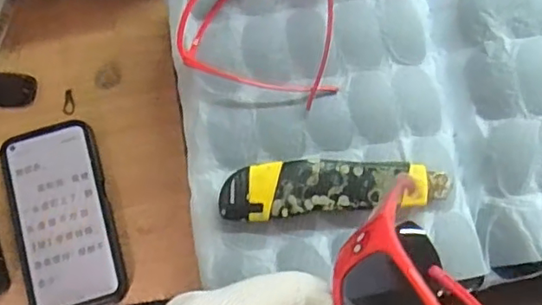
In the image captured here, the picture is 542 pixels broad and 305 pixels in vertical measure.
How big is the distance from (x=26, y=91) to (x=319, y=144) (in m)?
0.28

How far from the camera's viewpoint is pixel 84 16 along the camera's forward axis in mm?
565

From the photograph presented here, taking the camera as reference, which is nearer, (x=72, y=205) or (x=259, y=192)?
(x=259, y=192)

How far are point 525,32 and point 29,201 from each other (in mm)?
435

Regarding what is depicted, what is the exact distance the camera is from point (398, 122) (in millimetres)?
424

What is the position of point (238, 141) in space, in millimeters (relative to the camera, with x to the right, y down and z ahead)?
(-23, -8, 425)

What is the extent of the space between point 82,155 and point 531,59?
0.38 m

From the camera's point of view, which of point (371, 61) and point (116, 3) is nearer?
point (371, 61)

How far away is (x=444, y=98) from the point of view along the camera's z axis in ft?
1.45

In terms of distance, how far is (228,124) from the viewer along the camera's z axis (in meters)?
0.43

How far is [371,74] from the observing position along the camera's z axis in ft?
1.42

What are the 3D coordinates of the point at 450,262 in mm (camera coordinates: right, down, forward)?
(127, 78, 402)

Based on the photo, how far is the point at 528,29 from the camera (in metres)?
0.42

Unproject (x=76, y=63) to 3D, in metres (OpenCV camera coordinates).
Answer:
(-0.182, -0.084, 0.560)

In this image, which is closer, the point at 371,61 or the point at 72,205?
the point at 371,61

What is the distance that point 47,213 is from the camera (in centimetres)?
52.3

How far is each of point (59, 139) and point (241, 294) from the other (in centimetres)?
39.4

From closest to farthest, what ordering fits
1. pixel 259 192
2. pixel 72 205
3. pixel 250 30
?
pixel 259 192 < pixel 250 30 < pixel 72 205

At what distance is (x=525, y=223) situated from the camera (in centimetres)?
40.5

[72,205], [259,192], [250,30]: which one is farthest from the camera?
[72,205]

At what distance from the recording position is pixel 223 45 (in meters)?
0.44

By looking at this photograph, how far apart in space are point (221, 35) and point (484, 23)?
0.653 ft

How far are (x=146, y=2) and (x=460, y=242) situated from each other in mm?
358
